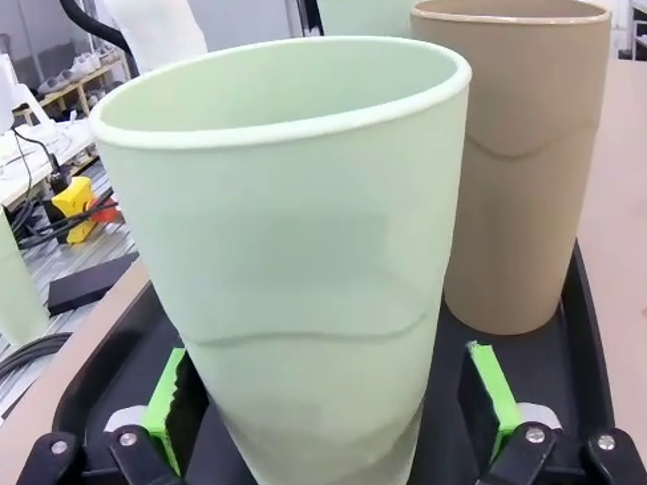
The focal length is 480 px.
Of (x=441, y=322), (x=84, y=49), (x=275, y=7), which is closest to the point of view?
(x=441, y=322)

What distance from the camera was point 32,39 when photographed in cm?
256.9

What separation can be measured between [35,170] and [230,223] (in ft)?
2.99

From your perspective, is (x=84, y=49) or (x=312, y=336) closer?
(x=312, y=336)

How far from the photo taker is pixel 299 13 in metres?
3.58

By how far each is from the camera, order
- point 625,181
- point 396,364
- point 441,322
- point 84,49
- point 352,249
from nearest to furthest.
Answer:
1. point 352,249
2. point 396,364
3. point 441,322
4. point 625,181
5. point 84,49

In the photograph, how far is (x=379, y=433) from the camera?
0.13m

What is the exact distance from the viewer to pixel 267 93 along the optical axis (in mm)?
127

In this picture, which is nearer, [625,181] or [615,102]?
[625,181]

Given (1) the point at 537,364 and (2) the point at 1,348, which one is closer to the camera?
(1) the point at 537,364

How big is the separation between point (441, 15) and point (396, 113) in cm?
10.7

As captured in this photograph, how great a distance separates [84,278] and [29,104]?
0.64 meters

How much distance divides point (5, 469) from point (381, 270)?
9.50 inches

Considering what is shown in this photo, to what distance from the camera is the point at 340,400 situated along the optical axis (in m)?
0.11

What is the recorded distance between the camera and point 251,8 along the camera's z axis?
3719 mm

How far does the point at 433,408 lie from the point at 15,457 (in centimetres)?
22.0

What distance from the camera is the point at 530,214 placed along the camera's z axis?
18.6cm

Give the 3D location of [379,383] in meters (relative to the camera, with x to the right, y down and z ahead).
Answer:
(0.013, 0.034, 0.112)

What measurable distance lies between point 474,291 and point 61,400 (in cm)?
21.8

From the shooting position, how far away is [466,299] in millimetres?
233

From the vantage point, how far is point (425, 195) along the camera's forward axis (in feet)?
0.29

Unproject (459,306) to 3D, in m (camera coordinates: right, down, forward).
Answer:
(0.070, 0.033, 0.241)

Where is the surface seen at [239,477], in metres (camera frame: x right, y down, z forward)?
(-0.036, 0.101, 0.189)
